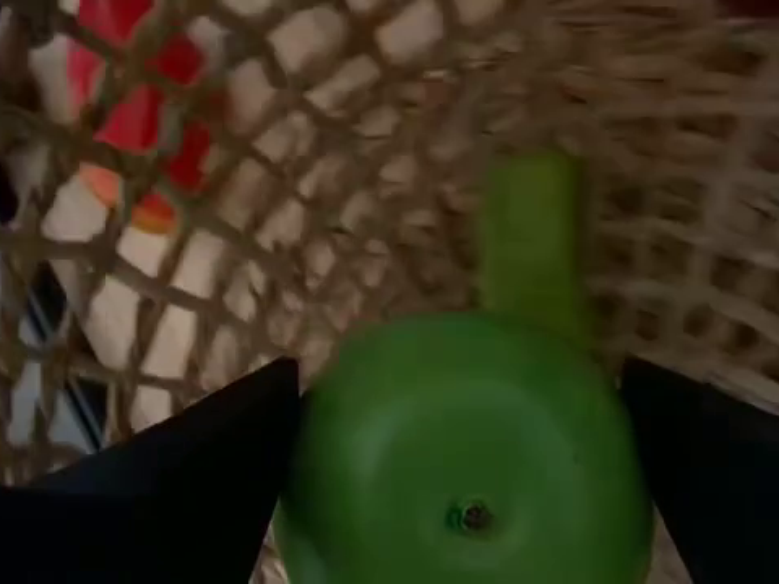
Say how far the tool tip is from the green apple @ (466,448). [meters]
Approx. 0.027 m

